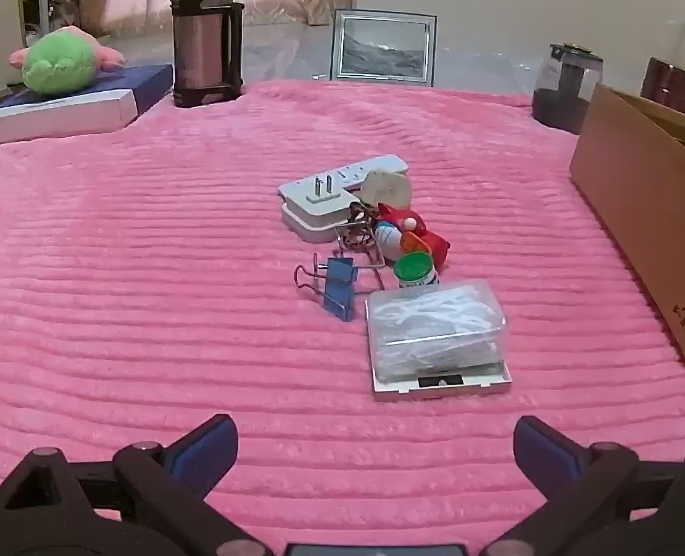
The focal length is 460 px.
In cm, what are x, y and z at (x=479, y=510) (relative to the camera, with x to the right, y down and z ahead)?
(7.0, 12.1, 21.1)

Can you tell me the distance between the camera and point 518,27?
1333mm

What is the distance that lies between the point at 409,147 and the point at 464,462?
17.54 inches

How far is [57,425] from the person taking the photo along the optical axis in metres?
0.244

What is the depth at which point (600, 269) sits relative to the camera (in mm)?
390

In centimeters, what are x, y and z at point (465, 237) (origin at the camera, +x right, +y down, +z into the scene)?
(11.6, -4.0, 42.6)

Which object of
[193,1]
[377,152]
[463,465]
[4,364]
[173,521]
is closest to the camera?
[173,521]

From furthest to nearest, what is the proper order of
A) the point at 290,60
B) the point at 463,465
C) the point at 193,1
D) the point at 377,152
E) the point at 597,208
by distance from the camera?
the point at 290,60 → the point at 193,1 → the point at 377,152 → the point at 597,208 → the point at 463,465

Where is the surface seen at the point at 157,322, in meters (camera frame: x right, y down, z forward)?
(-0.139, 0.031, 0.325)

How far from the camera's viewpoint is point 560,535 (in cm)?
5.8

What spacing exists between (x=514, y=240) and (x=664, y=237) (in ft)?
0.479

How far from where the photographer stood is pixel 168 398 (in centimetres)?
26.9

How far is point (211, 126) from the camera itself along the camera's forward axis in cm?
67.0

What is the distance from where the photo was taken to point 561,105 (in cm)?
72.5

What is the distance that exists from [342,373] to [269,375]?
46 millimetres

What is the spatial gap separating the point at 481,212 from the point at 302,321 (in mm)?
243

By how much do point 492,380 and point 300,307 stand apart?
5.81 inches

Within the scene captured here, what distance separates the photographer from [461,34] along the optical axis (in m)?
1.360

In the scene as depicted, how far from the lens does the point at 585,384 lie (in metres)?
0.279

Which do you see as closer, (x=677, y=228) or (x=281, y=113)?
(x=677, y=228)

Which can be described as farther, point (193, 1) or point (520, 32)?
point (520, 32)

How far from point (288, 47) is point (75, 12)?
5.094ft
